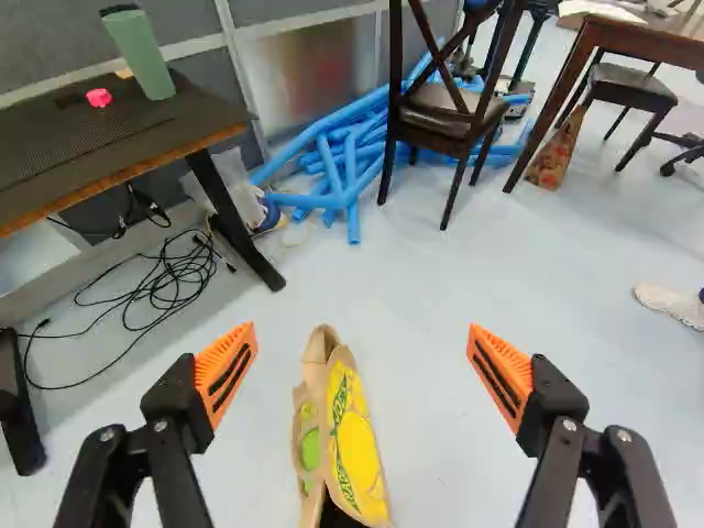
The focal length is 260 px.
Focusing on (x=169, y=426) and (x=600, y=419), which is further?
(x=600, y=419)

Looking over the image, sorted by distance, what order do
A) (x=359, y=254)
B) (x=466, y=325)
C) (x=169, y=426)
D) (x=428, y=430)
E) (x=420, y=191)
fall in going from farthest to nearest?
1. (x=420, y=191)
2. (x=359, y=254)
3. (x=466, y=325)
4. (x=428, y=430)
5. (x=169, y=426)

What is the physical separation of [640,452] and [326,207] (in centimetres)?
121.9

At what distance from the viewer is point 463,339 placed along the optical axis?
37.97 inches

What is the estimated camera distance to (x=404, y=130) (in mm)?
1063

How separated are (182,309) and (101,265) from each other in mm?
455

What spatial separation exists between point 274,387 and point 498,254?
42.72 inches

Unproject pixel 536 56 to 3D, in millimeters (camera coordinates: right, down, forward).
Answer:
(1877, -2377, 2774)

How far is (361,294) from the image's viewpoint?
3.523 ft

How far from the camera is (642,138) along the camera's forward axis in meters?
1.452

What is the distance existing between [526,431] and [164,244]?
4.966 ft

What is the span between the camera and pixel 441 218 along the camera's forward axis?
1265 mm

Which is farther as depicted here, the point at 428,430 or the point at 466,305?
the point at 466,305

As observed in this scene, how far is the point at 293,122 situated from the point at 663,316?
1.889m

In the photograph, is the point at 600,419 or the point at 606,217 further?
the point at 606,217

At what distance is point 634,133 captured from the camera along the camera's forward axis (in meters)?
1.937

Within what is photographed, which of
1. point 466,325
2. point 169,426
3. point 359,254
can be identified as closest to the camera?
point 169,426

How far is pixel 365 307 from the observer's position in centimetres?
103.9

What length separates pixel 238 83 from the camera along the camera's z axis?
1091mm

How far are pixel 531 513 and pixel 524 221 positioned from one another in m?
1.511

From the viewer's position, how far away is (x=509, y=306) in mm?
1045

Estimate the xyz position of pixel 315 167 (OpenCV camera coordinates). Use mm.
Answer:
(-265, -585, 1428)

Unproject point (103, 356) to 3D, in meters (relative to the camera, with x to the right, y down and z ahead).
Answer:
(-0.931, 0.295, 0.914)
